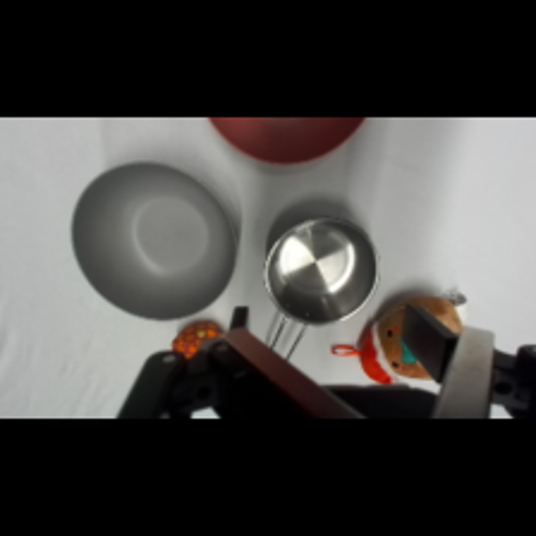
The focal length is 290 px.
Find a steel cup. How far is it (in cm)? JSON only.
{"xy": [319, 271], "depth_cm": 38.0}
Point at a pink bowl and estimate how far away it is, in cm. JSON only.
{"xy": [285, 135], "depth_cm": 32.4}
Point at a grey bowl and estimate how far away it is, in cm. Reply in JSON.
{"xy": [154, 240], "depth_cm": 36.5}
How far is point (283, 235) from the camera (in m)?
0.33
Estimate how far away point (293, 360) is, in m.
0.43
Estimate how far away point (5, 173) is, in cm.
34.2
